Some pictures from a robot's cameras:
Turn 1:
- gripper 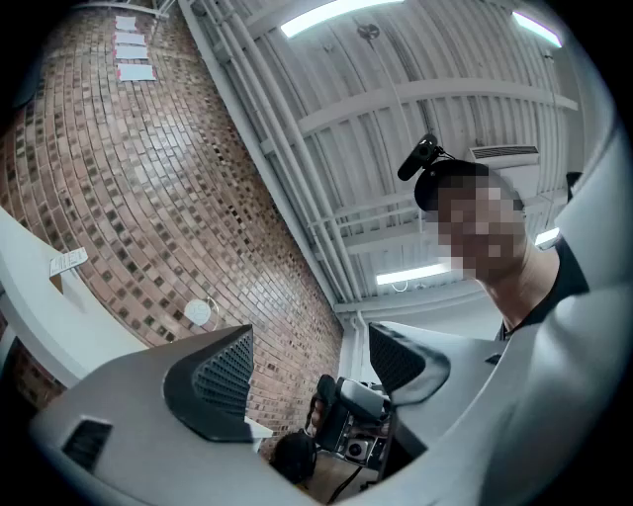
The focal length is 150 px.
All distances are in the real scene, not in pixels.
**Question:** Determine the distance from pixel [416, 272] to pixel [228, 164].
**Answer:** Around 8.4 feet

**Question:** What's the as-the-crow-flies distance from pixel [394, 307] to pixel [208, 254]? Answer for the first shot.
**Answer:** Around 10.5 feet

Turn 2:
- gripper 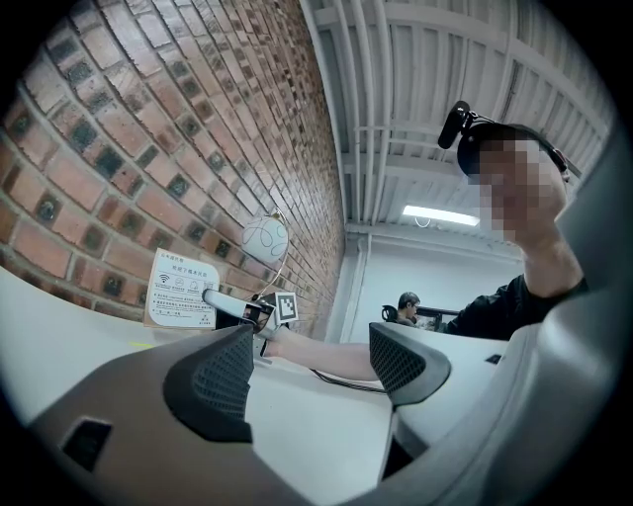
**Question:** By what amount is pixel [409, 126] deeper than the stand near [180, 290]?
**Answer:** Around 3.2 feet

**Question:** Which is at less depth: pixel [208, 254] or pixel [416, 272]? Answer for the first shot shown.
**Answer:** Pixel [208, 254]

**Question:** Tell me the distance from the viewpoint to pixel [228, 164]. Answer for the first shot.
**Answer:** Around 3.6 feet

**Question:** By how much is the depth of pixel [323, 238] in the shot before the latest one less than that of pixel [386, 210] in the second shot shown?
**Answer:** 2.5 feet

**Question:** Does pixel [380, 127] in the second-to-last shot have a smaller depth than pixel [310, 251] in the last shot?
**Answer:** Nope

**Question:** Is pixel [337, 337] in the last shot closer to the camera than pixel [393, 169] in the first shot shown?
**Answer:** Nope

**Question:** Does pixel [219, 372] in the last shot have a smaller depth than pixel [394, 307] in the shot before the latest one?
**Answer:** Yep

